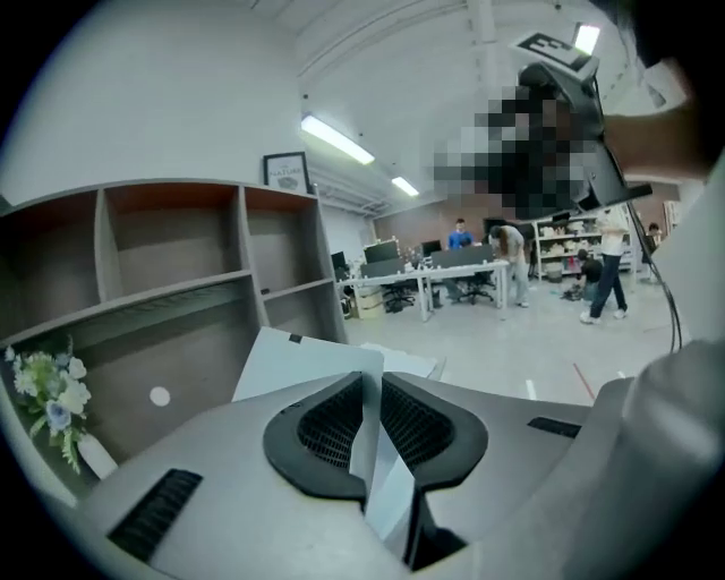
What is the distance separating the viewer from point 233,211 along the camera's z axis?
1.131ft

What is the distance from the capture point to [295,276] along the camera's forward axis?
584 millimetres

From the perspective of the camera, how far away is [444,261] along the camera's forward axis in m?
2.209

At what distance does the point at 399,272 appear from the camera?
2645 millimetres

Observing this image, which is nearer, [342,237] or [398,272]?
[398,272]

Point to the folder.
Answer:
(301, 363)

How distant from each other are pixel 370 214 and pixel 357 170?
7.851ft

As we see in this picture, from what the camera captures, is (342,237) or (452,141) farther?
(342,237)

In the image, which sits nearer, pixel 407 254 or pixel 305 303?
pixel 305 303

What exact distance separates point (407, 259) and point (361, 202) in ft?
9.754

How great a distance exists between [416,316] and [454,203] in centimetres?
393.4

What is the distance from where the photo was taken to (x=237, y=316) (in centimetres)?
40.9

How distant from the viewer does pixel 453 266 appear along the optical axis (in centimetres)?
215.2

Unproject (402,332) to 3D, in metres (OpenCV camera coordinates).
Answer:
(0.511, 0.630, 2.375)

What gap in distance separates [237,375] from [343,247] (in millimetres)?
4553

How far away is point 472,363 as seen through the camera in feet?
4.414

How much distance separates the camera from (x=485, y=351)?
56.60 inches

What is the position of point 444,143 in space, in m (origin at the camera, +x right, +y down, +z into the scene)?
(1.400, -2.627, 2.381)
